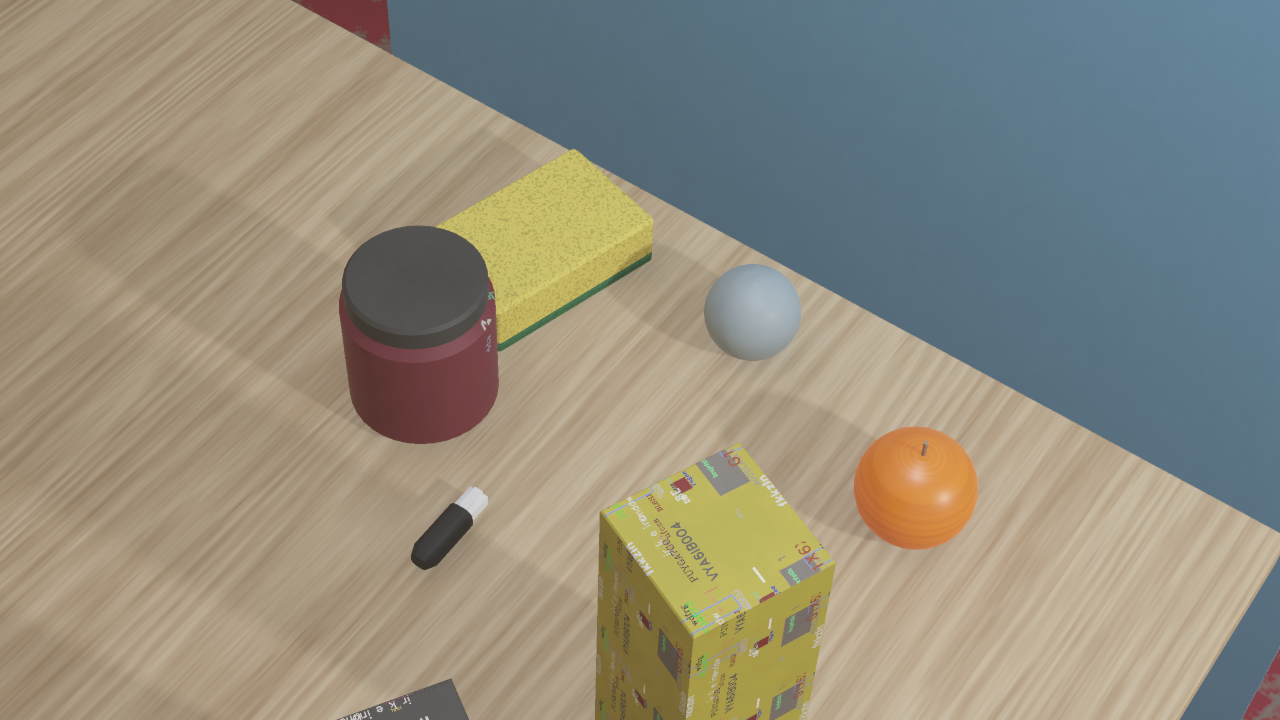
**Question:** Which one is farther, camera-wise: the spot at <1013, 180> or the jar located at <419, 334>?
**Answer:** spot at <1013, 180>

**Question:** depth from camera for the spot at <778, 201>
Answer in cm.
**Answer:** 171.0

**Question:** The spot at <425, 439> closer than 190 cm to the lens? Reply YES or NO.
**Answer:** YES.

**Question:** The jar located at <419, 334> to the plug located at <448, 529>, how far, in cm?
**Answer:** 10.3

